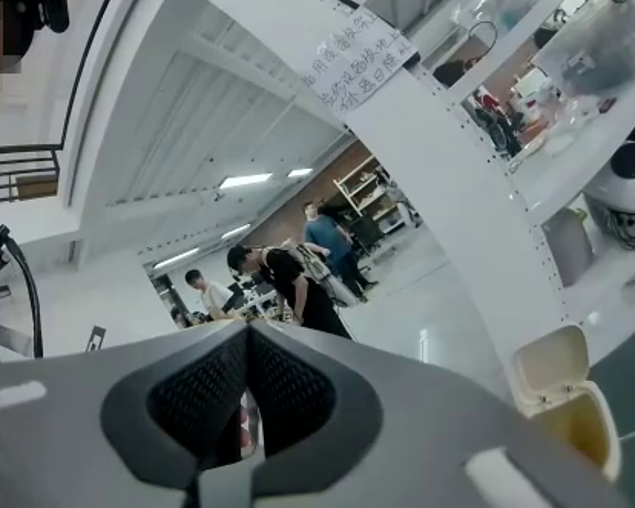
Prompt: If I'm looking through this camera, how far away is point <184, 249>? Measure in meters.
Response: Roughly 4.158 meters

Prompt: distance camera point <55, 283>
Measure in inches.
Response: Roughly 79.2 inches

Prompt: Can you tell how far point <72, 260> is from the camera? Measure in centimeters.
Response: Roughly 232.7 centimeters

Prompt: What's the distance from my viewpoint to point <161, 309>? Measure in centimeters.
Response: Roughly 349.2 centimeters

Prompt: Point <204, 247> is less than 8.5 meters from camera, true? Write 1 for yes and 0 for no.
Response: 1

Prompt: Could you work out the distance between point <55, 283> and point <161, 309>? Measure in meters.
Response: Roughly 1.824 meters

